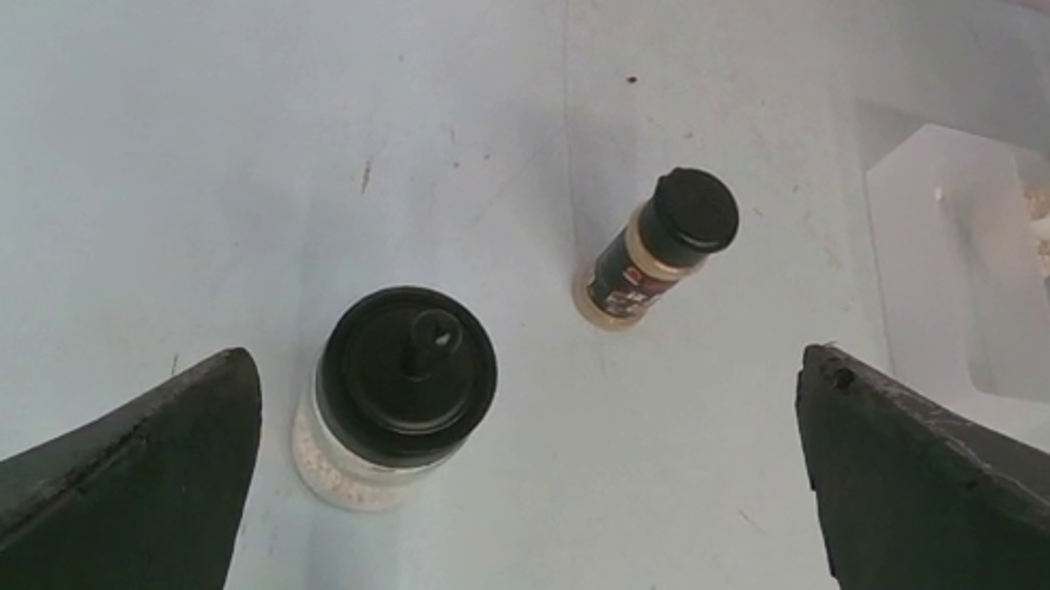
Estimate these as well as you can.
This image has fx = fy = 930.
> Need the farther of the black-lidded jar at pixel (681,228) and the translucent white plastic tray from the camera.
The translucent white plastic tray
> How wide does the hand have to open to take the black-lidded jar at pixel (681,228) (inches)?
1.4 inches
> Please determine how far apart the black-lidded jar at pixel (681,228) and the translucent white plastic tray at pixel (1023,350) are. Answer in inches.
10.9 inches
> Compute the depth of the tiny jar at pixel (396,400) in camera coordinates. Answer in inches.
12.5 inches
